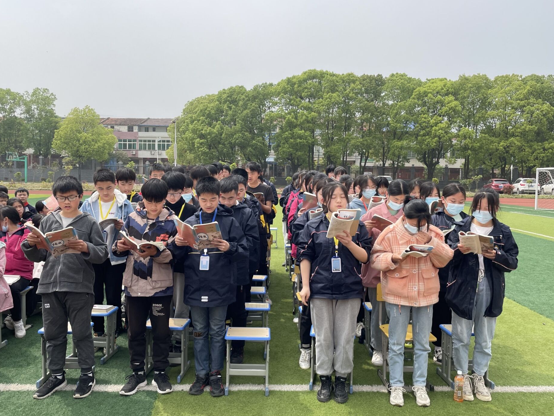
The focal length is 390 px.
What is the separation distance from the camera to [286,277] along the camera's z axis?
7.91 meters

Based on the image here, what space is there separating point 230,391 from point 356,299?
4.91 feet

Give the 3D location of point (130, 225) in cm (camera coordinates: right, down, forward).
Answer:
(-138, 16, 362)

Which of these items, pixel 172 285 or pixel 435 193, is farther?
pixel 435 193

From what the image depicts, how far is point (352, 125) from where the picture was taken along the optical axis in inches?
1550

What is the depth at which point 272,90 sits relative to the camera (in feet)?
134

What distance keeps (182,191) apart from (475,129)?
1633 inches

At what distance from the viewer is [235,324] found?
174 inches

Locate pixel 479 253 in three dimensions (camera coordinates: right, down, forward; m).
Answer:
(1.74, 0.39, 3.32)

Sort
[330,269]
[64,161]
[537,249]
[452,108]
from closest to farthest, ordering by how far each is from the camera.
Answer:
[330,269] → [537,249] → [452,108] → [64,161]

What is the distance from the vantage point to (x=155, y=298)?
11.7ft

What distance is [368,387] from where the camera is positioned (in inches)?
149

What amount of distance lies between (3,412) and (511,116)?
143ft

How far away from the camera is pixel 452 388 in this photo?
378 centimetres

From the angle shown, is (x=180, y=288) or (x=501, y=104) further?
(x=501, y=104)

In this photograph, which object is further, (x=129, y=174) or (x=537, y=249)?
(x=537, y=249)

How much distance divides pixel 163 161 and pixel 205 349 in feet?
207

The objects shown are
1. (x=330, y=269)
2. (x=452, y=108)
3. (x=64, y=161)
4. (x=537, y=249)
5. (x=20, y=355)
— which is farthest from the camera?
(x=64, y=161)

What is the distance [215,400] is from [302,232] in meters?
1.71

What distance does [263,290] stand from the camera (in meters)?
5.16

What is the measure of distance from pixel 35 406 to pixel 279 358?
7.72ft

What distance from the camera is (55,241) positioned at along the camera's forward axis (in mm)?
3113

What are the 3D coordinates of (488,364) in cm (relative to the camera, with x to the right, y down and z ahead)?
(205, 152, 375)
